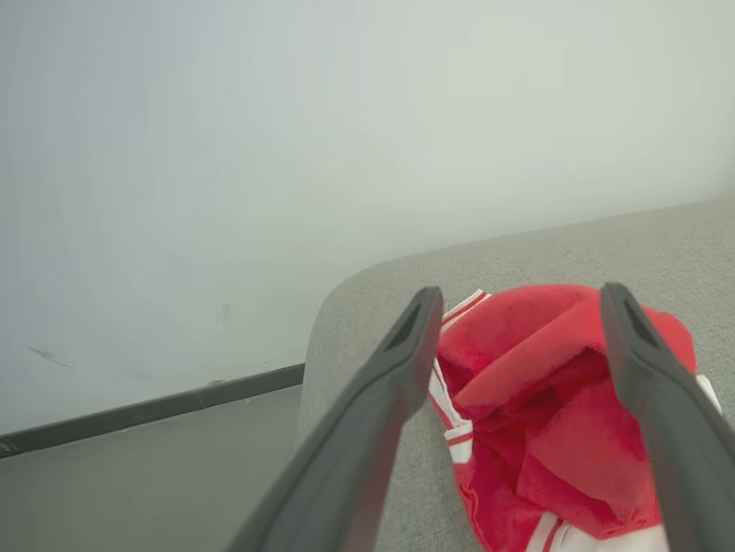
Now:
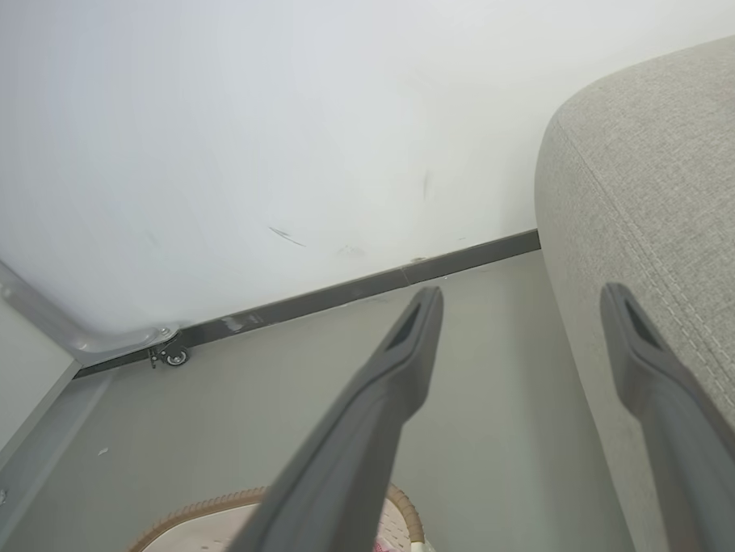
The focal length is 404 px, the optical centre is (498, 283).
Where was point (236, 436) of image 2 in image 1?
out of view
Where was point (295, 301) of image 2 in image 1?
[60, 427]
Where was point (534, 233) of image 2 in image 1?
hidden
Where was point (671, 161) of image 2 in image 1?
hidden
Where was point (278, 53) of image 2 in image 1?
[54, 190]
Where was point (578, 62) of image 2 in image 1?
[377, 220]
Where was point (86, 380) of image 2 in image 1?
out of view
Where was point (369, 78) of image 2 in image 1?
[159, 219]
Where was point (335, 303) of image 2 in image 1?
[111, 428]
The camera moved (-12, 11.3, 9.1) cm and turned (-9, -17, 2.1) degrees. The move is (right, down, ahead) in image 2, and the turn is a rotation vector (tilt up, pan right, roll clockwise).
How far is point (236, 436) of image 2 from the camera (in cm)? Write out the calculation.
Same point in image 1: out of view, so can't triangulate
Estimated depth ≈ 61.6 cm
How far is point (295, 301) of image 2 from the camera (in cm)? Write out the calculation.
Same point in image 1: (60, 427)
Lens distortion: too large to triangulate
Estimated depth ≈ 78.3 cm
